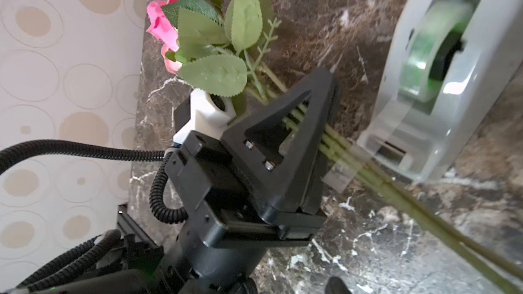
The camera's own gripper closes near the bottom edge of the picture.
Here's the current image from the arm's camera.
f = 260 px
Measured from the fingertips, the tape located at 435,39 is 5.5 inches away.
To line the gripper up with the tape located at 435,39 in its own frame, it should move 3.4 inches right and 2.8 inches up.
